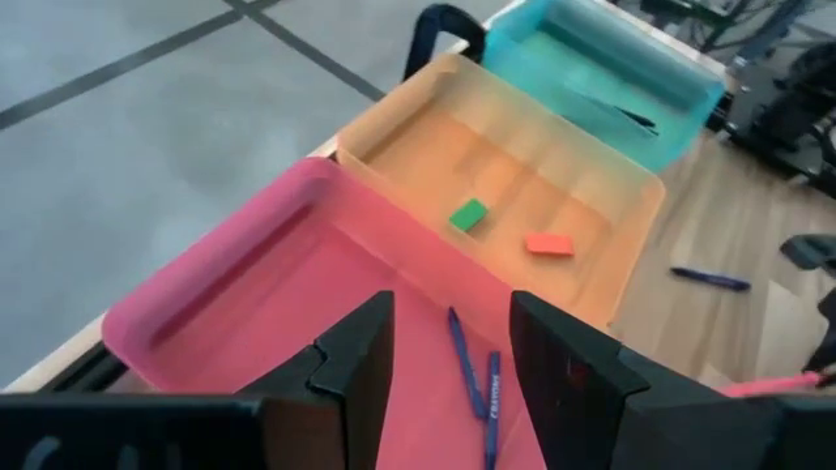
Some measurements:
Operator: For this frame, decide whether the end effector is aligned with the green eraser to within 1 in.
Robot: no
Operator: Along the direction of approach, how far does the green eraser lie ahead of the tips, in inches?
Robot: 11.1
